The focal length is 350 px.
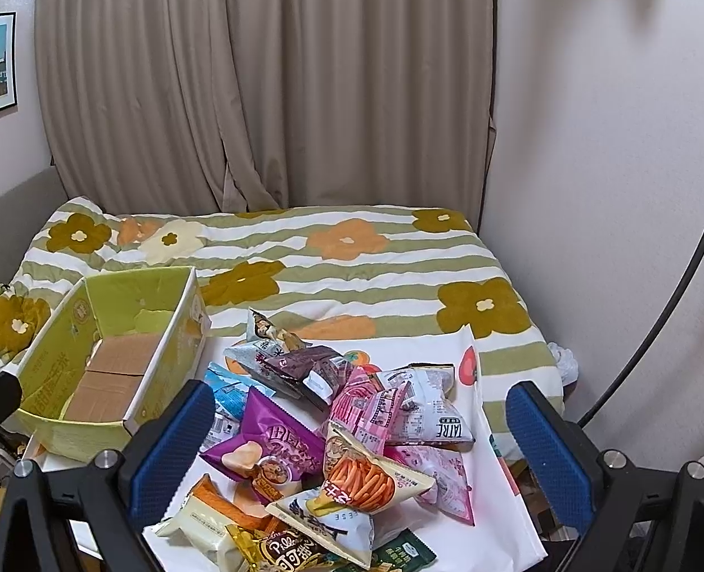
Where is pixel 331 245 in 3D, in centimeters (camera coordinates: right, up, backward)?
(-6.7, 13.4, -113.8)

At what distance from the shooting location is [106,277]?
499mm

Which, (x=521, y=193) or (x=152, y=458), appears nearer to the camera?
(x=152, y=458)

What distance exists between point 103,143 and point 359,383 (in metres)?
1.674

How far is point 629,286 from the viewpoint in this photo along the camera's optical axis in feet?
2.067

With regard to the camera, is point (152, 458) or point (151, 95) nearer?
point (152, 458)

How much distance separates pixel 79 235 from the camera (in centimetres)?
106.0

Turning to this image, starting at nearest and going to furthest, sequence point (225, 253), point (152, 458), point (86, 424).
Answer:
point (152, 458), point (86, 424), point (225, 253)

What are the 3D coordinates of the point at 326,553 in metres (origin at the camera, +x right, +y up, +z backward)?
(-0.024, -0.237, -0.238)

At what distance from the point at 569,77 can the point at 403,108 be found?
2.465 ft

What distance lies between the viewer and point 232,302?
900 millimetres

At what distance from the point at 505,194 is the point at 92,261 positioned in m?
1.649

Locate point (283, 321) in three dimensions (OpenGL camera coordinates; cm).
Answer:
(-16.6, -8.8, -83.0)

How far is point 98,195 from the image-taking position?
4.414 feet

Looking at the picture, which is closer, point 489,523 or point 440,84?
point 489,523

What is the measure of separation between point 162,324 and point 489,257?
0.936 m

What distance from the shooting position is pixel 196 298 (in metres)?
0.481

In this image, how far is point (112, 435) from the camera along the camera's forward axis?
281 mm

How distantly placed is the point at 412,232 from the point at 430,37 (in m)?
0.855

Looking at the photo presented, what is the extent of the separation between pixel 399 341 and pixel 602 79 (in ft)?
2.772

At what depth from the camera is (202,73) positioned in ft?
3.707

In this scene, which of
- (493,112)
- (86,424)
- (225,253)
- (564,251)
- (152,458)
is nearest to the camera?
(152,458)

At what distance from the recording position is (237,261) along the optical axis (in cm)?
107.6
